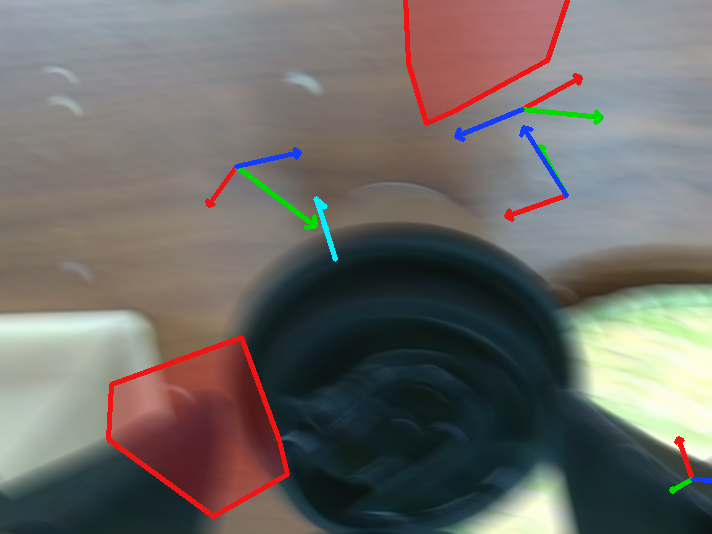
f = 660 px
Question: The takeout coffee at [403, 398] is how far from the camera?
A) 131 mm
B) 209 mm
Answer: A

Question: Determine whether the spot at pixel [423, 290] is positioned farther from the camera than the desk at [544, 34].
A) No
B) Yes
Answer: A

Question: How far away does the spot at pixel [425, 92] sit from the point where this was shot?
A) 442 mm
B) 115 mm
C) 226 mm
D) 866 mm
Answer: C

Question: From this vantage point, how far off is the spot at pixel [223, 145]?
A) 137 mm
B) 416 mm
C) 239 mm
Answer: C

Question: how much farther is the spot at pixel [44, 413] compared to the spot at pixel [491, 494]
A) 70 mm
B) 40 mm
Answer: A

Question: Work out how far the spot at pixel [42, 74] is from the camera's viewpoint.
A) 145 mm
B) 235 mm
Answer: B

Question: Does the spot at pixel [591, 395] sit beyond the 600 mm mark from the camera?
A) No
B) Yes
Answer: A

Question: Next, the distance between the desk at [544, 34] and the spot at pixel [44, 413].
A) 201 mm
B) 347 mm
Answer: A

